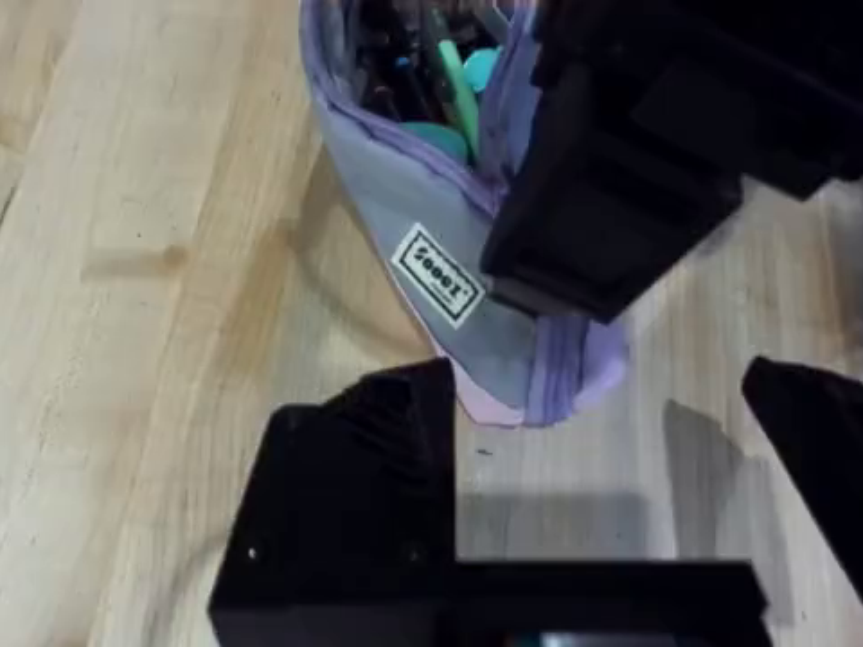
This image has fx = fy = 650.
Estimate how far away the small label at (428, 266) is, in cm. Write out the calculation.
True span ≈ 3.7 cm
Edge pixels: (403, 241), (472, 310)
Span in pixels = √((472 - 403)² + (310 - 241)²) = 98 px
Distance from the camera = focal length × true span / span in pixels = 650 × 3.7 / 98 = 24.5 cm
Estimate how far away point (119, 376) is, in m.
0.282
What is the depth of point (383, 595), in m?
0.109
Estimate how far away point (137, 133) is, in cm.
32.4
